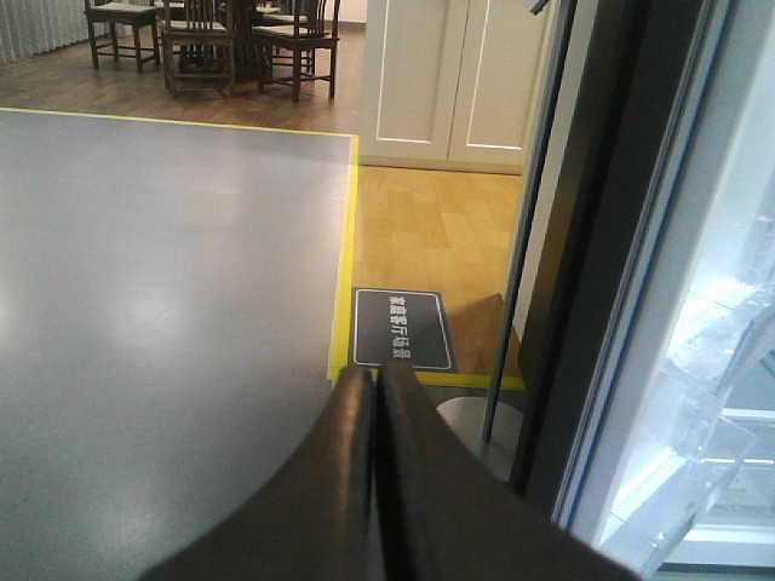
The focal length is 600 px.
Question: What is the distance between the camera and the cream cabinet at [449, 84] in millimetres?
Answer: Approx. 3187 mm.

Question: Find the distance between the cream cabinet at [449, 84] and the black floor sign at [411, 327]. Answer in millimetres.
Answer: Approx. 1790 mm.

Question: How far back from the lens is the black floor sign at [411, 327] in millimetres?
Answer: Approx. 1852 mm.

